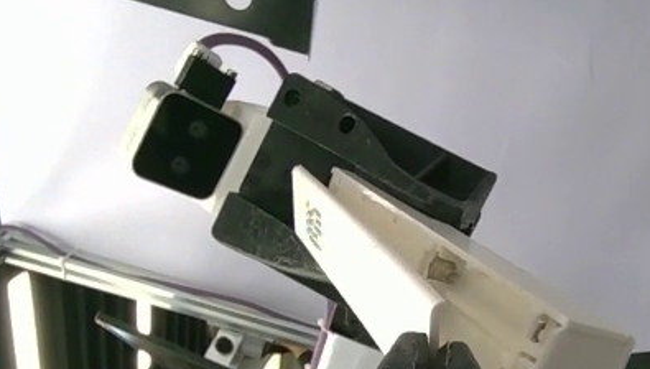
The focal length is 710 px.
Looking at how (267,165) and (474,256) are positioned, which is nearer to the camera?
(474,256)

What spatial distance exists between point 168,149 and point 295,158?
0.188ft

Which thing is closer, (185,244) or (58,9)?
(58,9)

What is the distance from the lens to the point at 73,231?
1068 millimetres

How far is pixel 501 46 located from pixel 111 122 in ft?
1.642

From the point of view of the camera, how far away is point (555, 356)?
136mm

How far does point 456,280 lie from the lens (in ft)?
0.600

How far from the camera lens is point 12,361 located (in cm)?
335.7

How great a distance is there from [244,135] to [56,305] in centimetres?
345.6

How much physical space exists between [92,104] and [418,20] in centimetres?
43.2

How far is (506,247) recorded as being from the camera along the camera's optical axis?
828 millimetres

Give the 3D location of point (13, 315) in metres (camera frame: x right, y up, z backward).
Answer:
(-1.305, -0.569, -3.237)

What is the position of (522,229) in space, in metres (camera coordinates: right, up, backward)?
(0.231, -0.052, -0.812)

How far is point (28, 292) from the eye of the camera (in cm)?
325.6

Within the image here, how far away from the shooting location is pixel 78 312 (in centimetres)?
365.2

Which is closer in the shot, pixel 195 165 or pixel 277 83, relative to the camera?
pixel 195 165

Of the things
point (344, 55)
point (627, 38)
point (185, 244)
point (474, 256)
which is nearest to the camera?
point (474, 256)

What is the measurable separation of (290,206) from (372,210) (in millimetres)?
83

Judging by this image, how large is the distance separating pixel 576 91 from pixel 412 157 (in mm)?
492

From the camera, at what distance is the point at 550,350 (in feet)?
0.445

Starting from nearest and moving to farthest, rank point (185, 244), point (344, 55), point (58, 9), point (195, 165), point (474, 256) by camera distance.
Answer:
point (474, 256) → point (195, 165) → point (344, 55) → point (58, 9) → point (185, 244)

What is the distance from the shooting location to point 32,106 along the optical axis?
0.987 m

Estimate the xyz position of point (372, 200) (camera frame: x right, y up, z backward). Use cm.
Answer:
(1.6, -0.5, -23.7)
